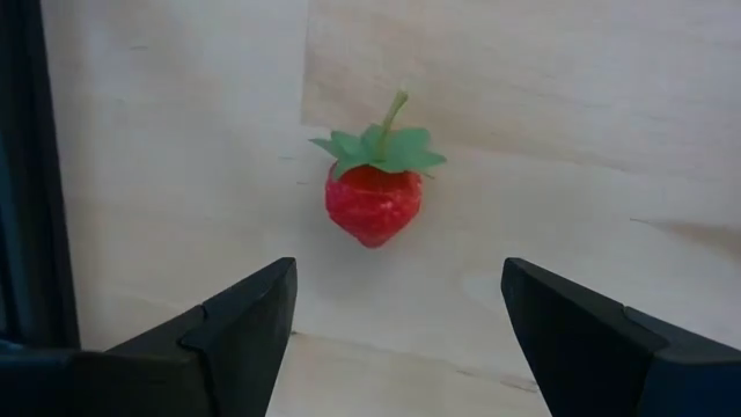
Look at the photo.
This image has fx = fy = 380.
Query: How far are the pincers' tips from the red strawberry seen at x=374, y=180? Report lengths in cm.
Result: ~3.0 cm
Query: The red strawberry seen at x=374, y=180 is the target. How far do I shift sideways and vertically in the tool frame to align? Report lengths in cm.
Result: left by 1.0 cm; up by 2.7 cm
